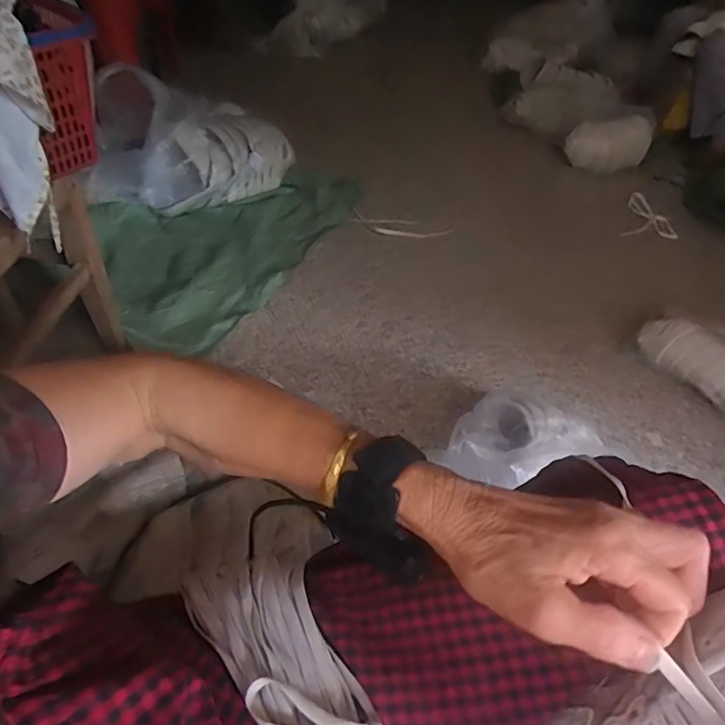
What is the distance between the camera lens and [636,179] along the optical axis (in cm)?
174.2

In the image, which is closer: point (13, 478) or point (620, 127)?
point (13, 478)

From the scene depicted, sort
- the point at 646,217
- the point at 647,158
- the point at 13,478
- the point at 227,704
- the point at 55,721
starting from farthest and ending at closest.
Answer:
1. the point at 647,158
2. the point at 646,217
3. the point at 227,704
4. the point at 13,478
5. the point at 55,721

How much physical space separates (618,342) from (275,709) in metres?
1.141

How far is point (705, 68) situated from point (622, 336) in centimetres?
125.9

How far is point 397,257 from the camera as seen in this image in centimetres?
129.4

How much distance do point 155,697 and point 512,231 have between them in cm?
143.9

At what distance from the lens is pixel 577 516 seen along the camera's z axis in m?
0.252

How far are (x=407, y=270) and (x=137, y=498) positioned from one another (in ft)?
2.822

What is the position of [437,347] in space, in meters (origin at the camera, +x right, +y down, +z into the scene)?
(0.163, -0.033, 1.101)

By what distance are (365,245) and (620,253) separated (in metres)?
0.752

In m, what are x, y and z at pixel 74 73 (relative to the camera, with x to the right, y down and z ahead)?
(-0.338, -0.339, 0.590)

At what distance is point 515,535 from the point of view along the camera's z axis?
25.2 centimetres

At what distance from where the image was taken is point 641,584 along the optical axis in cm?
23.9

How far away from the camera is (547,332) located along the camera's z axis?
1.188m

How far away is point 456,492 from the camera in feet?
0.894

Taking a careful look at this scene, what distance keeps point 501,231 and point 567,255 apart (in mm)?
198

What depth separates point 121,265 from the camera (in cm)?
107.8

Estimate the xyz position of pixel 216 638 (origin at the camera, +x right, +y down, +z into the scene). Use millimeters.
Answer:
(-95, 180, 328)

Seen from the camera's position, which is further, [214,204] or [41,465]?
[214,204]

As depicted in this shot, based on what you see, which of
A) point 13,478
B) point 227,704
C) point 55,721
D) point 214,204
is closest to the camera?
point 55,721

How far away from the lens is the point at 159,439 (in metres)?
0.325

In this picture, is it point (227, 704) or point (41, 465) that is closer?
point (41, 465)
